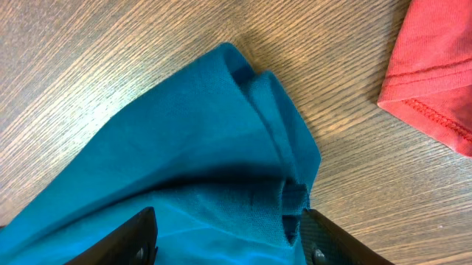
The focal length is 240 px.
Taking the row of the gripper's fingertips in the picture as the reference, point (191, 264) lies below it.
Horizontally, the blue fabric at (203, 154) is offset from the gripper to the left.
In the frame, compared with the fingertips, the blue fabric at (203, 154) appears higher.
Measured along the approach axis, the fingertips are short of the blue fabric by 7.2 centimeters.
